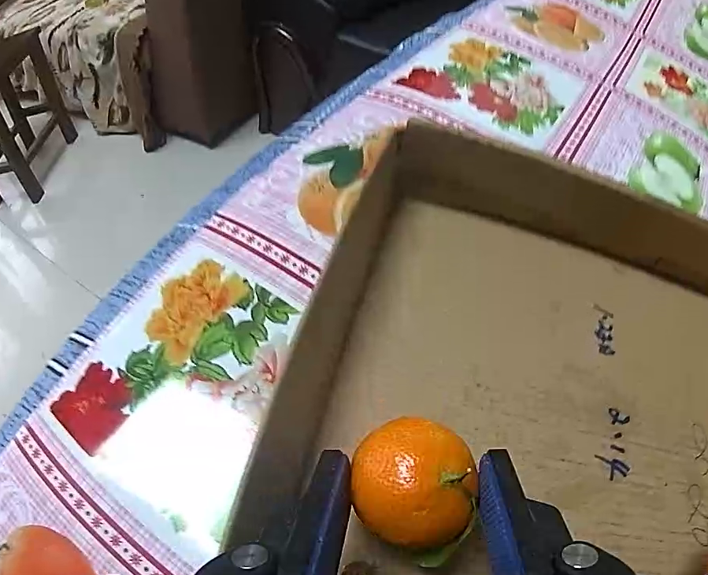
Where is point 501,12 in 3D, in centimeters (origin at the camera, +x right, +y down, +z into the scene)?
(10.9, -22.4, 33.2)

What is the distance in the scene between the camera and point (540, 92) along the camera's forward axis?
10.88 inches

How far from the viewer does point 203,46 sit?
1.131m

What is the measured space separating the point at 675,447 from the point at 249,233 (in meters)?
0.194

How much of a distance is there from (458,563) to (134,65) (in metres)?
1.452

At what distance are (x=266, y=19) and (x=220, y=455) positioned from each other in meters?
1.264

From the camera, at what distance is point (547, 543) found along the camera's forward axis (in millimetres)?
74

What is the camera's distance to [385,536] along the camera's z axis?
107 mm

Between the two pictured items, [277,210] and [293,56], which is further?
[293,56]

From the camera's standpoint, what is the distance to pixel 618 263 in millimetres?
198

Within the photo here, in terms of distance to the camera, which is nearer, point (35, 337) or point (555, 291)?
point (555, 291)

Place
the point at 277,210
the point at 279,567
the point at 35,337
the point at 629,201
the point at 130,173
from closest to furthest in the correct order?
the point at 279,567 < the point at 629,201 < the point at 277,210 < the point at 35,337 < the point at 130,173

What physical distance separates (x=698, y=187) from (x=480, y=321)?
0.188m

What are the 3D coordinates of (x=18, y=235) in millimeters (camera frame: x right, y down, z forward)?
(-1089, -195, 1294)

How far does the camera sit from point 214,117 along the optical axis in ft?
4.373

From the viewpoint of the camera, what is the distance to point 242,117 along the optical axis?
1417mm

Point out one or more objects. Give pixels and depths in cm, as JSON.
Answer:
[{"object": "open cardboard box", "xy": [562, 199], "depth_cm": 19.0}, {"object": "fruit-print pink cloth", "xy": [697, 90], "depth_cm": 30.1}, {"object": "mandarin orange", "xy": [413, 480], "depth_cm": 10.3}]

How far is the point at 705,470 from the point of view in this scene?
0.142 metres
